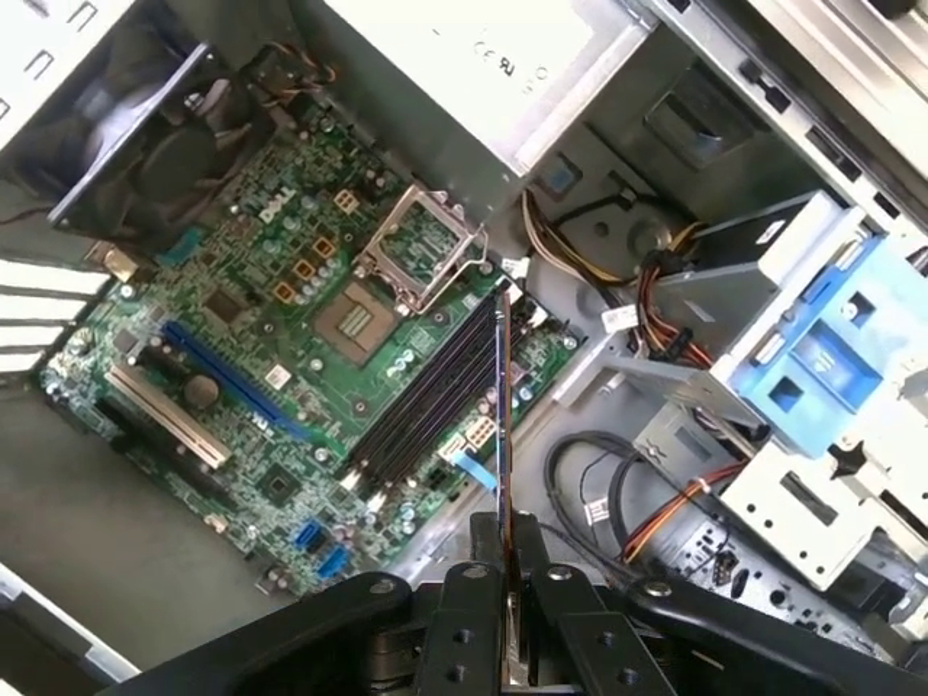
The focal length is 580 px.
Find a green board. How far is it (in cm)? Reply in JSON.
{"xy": [263, 268], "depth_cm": 35.3}
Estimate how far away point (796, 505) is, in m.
0.231
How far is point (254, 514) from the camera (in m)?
0.361
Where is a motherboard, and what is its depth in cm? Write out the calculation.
Pixel: (292, 373)
Edge pixels: (192, 509), (460, 210)
Size in the image = √((460 - 192)² + (509 - 210)²) = 402 px
Real size ≈ 24.9 cm
Distance from the camera = focal length × real size / size in the image = 580 × 24.9 / 402 = 35.9 cm
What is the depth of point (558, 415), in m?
0.384
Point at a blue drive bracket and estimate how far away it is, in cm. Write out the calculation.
Pixel: (862, 312)
Edge pixels: (795, 306), (882, 381)
Size in the image = √((882 - 795)² + (381 - 306)²) = 115 px
Real size ≈ 4.4 cm
Distance from the camera = focal length × real size / size in the image = 580 × 4.4 / 115 = 22.2 cm
